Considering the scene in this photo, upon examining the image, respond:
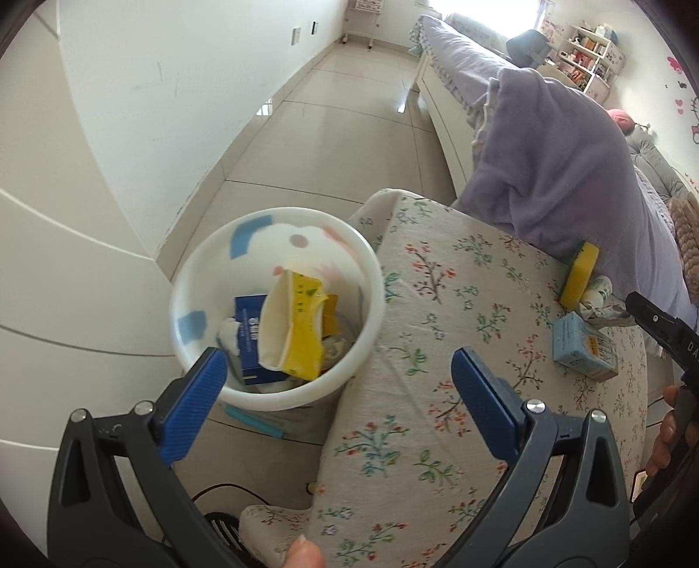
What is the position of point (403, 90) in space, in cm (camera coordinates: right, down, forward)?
(39.0, -110.0, 129.3)

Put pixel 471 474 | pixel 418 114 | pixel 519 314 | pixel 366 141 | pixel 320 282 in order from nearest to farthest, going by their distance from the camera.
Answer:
pixel 471 474
pixel 519 314
pixel 320 282
pixel 366 141
pixel 418 114

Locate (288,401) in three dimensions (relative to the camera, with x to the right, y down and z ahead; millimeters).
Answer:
(-33, 82, 160)

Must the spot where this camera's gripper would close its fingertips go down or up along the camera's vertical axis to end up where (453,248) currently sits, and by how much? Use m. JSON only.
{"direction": "up", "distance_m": 0.061}

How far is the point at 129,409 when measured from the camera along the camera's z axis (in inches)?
9.29

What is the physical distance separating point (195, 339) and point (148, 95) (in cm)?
39.9

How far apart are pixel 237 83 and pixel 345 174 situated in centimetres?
42.9

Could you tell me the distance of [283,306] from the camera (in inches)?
11.55

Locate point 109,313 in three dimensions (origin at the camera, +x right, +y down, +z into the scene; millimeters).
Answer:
(-254, 43, 216)

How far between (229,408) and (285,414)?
7.6 cm

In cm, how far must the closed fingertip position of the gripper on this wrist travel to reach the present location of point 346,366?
4.8

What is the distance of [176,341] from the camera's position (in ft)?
0.598

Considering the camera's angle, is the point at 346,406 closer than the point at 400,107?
Yes

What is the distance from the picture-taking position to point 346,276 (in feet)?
0.909

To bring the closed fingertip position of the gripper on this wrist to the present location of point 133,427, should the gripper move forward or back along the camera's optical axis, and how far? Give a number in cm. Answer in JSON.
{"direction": "back", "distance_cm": 8.1}

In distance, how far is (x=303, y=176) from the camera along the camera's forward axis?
74.0 centimetres

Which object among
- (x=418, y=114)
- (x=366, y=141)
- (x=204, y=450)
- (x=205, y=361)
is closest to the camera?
(x=205, y=361)

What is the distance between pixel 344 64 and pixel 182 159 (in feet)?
5.215

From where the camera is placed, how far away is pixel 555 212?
256 mm

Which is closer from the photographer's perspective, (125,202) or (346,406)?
(346,406)

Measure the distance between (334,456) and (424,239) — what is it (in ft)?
0.665

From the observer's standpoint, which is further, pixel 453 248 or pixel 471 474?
pixel 453 248

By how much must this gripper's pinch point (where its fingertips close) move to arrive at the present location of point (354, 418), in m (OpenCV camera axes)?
(0.011, 0.062, 0.034)

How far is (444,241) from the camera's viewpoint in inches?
9.93

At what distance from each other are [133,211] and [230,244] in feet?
0.881

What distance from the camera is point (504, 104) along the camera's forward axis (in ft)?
0.747

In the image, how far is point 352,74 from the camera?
132.5 cm
